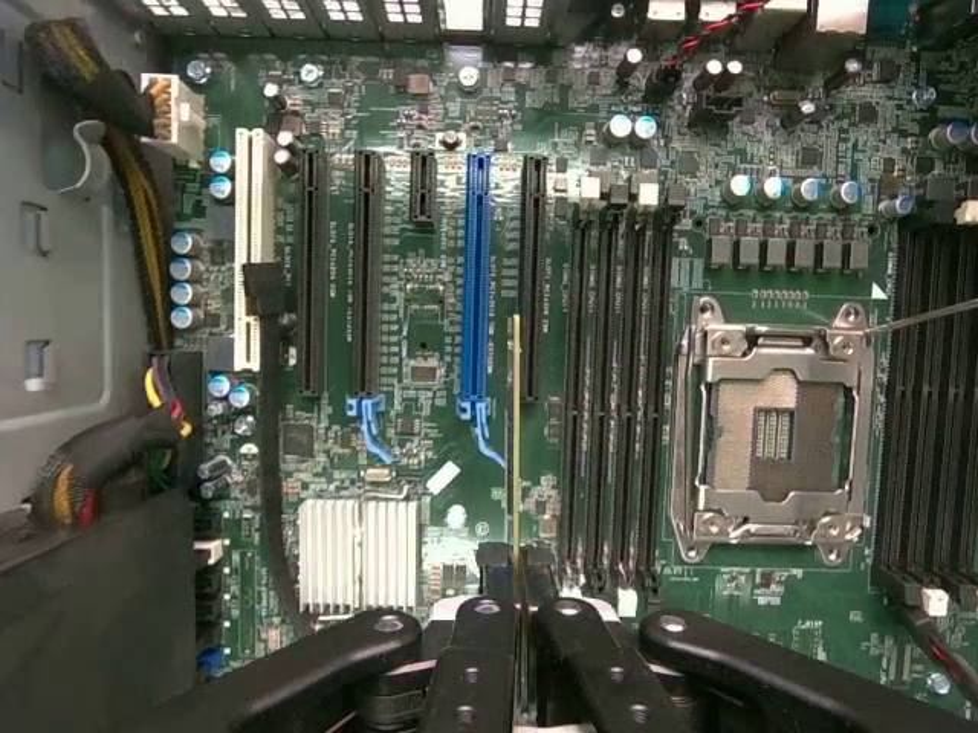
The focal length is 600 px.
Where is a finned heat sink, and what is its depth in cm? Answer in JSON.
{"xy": [361, 552], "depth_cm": 22.9}
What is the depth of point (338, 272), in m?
0.23
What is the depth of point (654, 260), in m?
0.23
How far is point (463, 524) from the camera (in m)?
0.23
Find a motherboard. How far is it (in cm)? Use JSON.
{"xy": [437, 414], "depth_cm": 23.2}
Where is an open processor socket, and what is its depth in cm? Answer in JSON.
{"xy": [770, 426], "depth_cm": 23.1}
